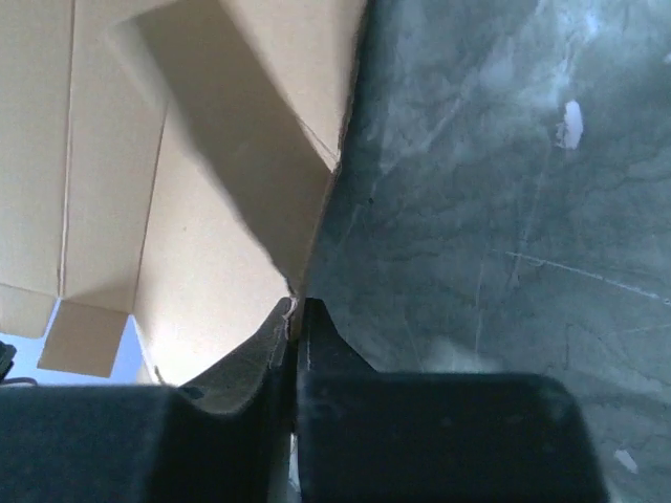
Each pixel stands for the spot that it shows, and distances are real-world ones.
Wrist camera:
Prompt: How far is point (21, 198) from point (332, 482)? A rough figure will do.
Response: ~35 centimeters

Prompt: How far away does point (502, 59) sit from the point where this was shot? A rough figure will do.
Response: 9 centimeters or so.

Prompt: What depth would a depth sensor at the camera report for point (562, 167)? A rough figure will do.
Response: 9 centimeters or so.

